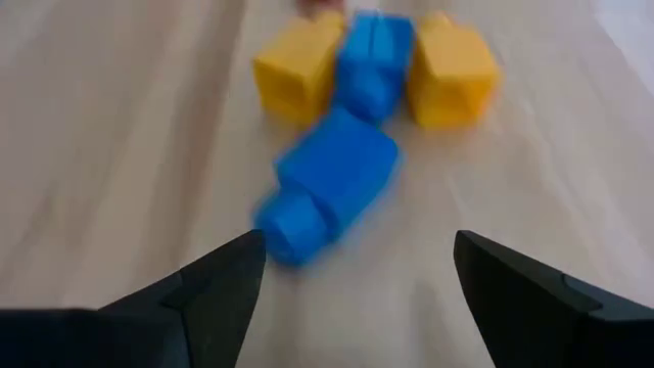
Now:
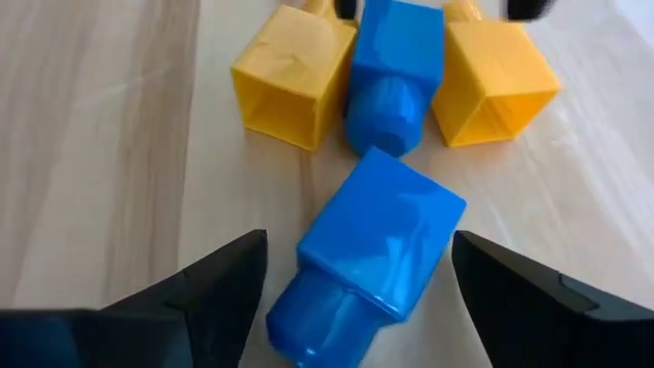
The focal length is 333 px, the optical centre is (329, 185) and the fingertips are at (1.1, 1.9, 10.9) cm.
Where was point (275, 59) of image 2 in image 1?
[286, 56]
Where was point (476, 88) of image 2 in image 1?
[432, 76]
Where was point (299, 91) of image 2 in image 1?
[297, 73]
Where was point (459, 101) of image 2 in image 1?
[424, 88]
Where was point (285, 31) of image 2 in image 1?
[293, 34]
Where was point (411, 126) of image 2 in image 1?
[379, 101]
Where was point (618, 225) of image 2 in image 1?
[565, 202]
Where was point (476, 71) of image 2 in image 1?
[431, 62]
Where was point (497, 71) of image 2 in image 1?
[448, 63]
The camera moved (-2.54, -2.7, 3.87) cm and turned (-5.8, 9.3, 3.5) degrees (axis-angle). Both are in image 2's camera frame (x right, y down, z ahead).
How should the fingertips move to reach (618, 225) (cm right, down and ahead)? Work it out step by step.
Same point in image 1: (565, 202)
Lens distortion: small
Corrected for the turn = (565, 202) rotated by (5.8, -9.3, -3.5) degrees = (492, 157)
Disparity in x = 492 − 618 = -126 px
Pixels from centre = 492 − 329 = 163 px
Depth = (focal length × move right − pixels from centre × move ahead) / disparity = (333 × (-2.54) − 163 × 3.87) / (-126) = (-845.82 − 630.81) / (-126) = -1476.63 / (-126) = 11.7 cm
Right of the camera = (x − centre x) × depth / focal length = (618 − 329) × 11.7 / 333 = 10.2 cm
Down from the camera = (y − centre y) × depth / focal length = (225 − 185) × 11.7 / 333 = 1.4 cm
From the fingertips = (right, down, depth) − fingertips = (10.2, 1.4, 11.7) − (1.1, 1.9, 10.9) = (9.1, -0.5, 0.8) cm
If I closed now, would that point be between the fingertips? no
